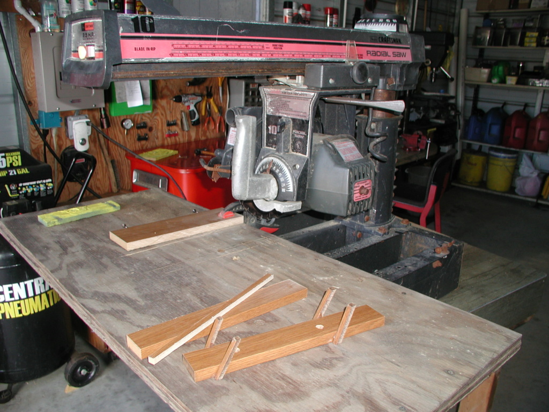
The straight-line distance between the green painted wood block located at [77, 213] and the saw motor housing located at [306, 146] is 59 centimetres.
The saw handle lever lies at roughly 157 centimetres from the camera.
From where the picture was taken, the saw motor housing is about 155 centimetres away.
